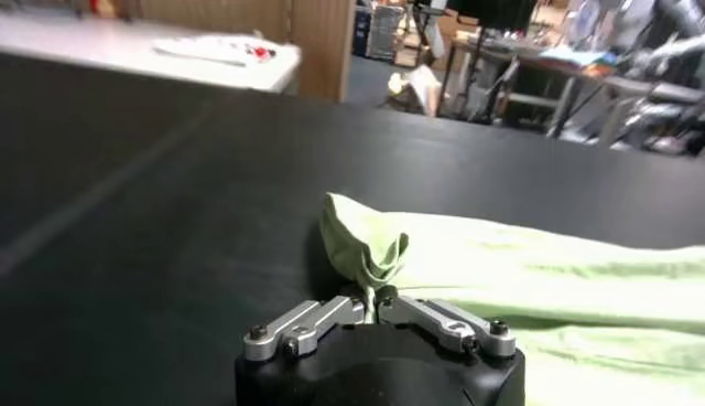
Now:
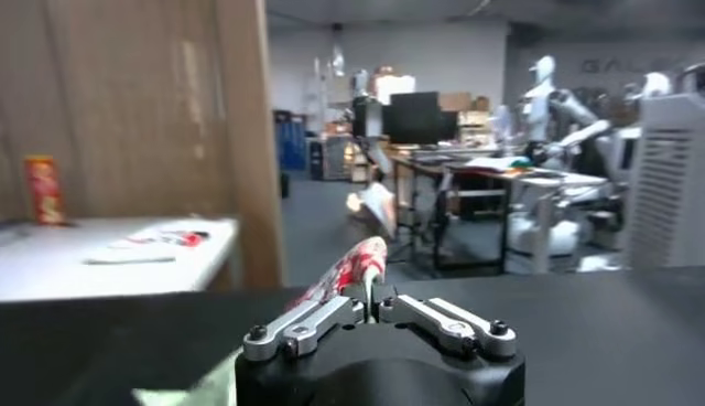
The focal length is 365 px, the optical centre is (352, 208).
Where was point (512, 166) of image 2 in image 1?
[596, 62]
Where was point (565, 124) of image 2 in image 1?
[665, 30]
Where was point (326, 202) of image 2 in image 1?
[366, 78]
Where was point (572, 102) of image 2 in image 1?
[687, 2]
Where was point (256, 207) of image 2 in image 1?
[321, 42]
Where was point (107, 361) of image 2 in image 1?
[202, 122]
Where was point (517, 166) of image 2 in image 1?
[600, 63]
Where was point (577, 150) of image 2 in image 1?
[664, 68]
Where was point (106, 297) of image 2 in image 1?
[184, 78]
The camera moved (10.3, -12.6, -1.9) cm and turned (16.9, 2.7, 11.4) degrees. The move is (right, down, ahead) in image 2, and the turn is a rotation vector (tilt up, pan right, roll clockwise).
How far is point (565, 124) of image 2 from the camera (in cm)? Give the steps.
Same point in image 1: (665, 30)
Lens distortion: small
With the camera's turn undone = (665, 30) rotated by (-16.9, -2.7, -11.4) degrees = (580, 106)
Shift in y = 106 - 124 = -18 px
Pixels from centre = 106 - 208 = -102 px
Depth = (focal length * move down - pixels from centre * move ahead) / shift = (365 * (-12.6) - (-102) * (-1.9)) / (-18) = (-4599 - 193.8) / (-18) = -4792.8 / (-18) = 266.3 cm
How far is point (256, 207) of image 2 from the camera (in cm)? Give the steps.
Same point in image 1: (321, 42)
Lens distortion: small
With the camera's turn undone = (321, 42) rotated by (-16.9, -2.7, -11.4) degrees = (287, 168)
Shift in y = 168 - 207 = -39 px
Pixels from centre = 168 - 208 = -40 px
Depth = (focal length * move down - pixels from centre * move ahead) / shift = (365 * (-12.6) - (-40) * (-1.9)) / (-39) = (-4599 - 76) / (-39) = -4675 / (-39) = 119.9 cm
